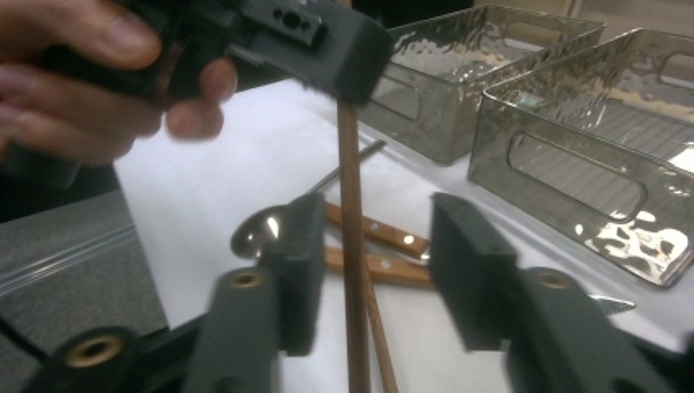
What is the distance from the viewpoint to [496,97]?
0.269 m

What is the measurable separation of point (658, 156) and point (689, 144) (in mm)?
44

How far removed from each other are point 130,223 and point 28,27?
1.293 meters

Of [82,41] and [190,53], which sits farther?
[190,53]

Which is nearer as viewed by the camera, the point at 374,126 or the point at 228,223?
the point at 228,223

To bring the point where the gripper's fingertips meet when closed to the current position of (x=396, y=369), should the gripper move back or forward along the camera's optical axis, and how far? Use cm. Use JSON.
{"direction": "forward", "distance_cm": 6.8}

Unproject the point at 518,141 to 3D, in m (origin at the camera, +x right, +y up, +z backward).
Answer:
(0.118, 0.038, -0.244)

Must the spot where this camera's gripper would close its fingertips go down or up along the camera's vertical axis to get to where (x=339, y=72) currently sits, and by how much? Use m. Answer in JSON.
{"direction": "up", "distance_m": 0.044}

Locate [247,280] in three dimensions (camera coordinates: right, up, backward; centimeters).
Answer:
(-1.9, -1.6, -6.9)

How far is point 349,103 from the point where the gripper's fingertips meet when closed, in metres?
0.038

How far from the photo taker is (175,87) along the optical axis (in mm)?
165

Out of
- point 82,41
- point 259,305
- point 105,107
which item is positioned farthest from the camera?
point 105,107

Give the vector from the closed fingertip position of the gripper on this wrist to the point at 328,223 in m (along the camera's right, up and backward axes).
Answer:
(-0.022, -0.013, -0.147)

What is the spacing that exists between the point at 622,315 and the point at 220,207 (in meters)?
0.276

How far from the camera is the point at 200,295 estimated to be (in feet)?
0.719

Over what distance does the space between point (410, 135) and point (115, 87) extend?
239 mm

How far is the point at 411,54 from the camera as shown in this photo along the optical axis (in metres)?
0.436

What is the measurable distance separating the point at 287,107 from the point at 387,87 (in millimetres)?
142

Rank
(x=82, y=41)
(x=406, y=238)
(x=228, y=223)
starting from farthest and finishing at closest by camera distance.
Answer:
(x=228, y=223) > (x=406, y=238) > (x=82, y=41)

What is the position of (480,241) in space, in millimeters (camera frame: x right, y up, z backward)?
(28, -9, -75)

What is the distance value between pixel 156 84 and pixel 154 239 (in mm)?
128

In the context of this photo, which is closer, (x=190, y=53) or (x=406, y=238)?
(x=190, y=53)

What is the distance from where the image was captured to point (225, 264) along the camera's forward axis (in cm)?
23.8

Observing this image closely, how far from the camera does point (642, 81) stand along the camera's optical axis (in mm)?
381

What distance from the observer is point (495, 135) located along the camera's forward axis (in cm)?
25.8

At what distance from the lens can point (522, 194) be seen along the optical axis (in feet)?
0.847

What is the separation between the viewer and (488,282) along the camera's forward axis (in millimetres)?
72
